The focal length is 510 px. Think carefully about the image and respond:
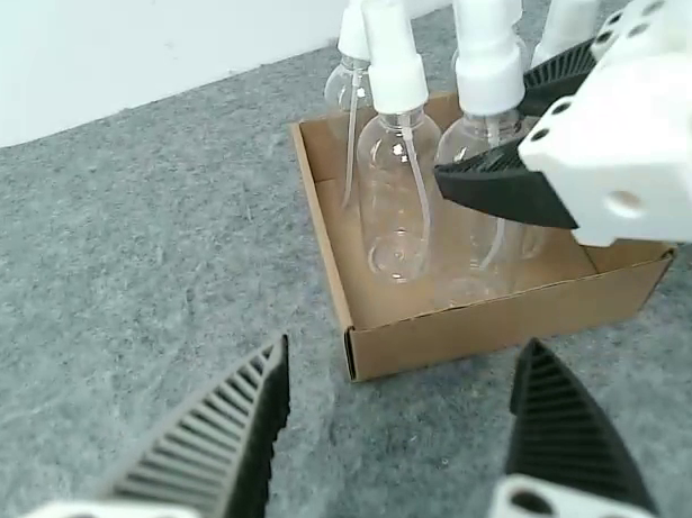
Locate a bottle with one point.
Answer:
(479,150)

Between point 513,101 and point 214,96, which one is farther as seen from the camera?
point 214,96

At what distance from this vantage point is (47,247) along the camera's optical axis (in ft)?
1.130

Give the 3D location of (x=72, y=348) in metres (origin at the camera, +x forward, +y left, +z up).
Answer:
(0.281, 0.152, -0.050)

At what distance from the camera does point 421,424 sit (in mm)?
232

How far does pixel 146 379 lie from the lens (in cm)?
26.2

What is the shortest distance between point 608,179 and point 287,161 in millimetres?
278

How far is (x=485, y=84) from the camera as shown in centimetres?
19.9

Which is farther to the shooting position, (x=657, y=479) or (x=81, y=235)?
(x=81, y=235)

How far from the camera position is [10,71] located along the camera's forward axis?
1.360ft

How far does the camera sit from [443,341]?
238 millimetres

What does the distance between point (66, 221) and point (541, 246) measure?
319 mm

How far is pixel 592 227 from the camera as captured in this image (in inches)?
5.72

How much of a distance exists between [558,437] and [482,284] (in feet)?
0.616

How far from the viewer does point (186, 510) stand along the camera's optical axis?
0.073 meters

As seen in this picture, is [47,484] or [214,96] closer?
[47,484]

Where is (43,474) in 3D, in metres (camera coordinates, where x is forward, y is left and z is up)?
(0.239, 0.144, -0.103)

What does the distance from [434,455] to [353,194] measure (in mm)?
178
